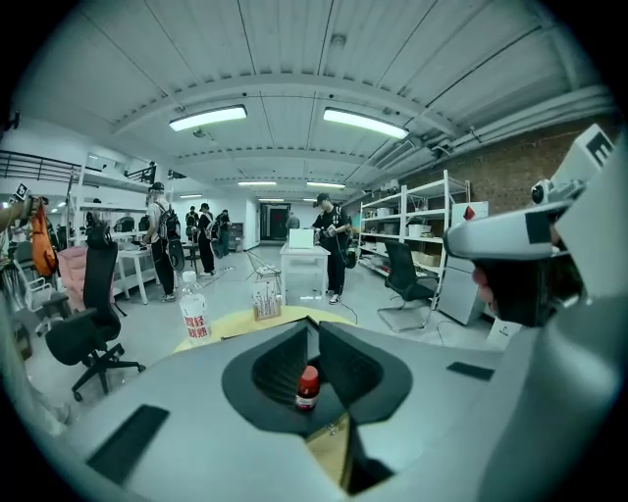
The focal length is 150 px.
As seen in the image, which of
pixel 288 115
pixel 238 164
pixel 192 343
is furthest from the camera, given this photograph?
pixel 238 164

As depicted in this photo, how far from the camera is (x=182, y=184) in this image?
408.2 centimetres

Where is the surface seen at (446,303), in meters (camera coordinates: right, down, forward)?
(1.841, 0.730, 1.561)

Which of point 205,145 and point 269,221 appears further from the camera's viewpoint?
point 269,221

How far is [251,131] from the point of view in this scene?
7.222ft

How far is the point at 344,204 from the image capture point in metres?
5.217

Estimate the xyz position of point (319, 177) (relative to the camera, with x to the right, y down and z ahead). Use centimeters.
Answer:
(21.8, -250.3, 478.7)

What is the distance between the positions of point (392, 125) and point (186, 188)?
6.266m

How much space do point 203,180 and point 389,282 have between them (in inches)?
224.24

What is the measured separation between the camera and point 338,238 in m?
2.106

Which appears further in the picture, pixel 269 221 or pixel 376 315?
pixel 269 221

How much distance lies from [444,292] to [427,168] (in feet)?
8.300

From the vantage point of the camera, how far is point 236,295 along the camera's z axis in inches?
83.64

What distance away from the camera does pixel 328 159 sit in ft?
10.093

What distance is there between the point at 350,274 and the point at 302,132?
10.762 ft

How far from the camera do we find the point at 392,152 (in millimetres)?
2360

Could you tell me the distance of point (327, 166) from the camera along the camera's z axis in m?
3.781

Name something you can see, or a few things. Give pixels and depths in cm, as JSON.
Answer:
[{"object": "bottle", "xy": [307, 386], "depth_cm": 19.6}]
